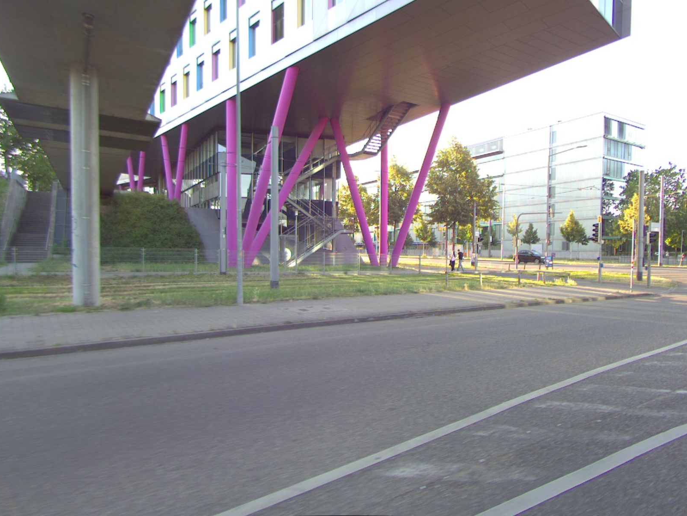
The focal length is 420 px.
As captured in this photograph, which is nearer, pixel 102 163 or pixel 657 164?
pixel 102 163

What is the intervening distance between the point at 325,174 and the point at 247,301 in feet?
97.9

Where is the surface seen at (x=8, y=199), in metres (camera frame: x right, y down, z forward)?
(-24.82, -4.17, 31.70)

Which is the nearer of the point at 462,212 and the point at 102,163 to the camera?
the point at 102,163

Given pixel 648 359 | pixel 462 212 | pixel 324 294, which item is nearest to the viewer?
pixel 648 359

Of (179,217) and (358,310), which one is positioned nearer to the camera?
(358,310)

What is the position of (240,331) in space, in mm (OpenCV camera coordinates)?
(-2124, 1449, 8738)

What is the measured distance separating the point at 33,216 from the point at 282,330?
3629 cm

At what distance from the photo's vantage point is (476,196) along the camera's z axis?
4374cm

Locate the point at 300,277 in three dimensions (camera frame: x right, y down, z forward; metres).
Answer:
(-2.36, 1.04, 23.37)

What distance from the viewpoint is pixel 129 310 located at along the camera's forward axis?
405 inches

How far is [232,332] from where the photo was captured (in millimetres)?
8632

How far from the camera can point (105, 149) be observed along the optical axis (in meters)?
20.4

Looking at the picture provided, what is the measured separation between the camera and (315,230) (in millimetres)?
36899

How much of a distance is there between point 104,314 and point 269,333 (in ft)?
13.5

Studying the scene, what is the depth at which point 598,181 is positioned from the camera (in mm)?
78225

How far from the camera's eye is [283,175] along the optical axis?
3555cm

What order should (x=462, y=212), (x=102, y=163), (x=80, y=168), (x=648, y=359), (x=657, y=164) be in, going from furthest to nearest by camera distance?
(x=657, y=164)
(x=462, y=212)
(x=102, y=163)
(x=80, y=168)
(x=648, y=359)

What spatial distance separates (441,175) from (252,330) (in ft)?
139

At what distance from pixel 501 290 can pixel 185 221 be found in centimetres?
2814

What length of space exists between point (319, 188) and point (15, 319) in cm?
3775

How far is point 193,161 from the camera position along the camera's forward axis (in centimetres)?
4530

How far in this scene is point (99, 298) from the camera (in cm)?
1324
